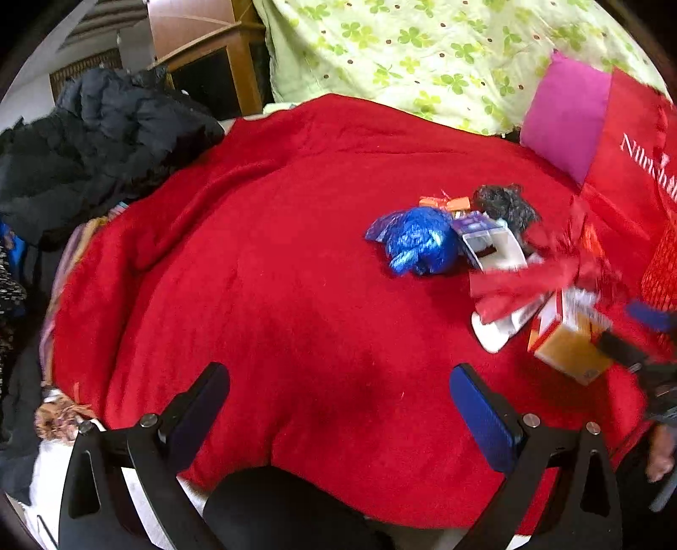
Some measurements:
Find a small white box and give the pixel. <493, 250>
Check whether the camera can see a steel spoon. No
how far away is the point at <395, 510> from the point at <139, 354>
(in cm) 31.7 centimetres
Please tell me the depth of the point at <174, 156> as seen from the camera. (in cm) 40.2 centimetres
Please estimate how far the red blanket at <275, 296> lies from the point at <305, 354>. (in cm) 7.4 centimetres
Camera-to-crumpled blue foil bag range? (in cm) 23.2 centimetres
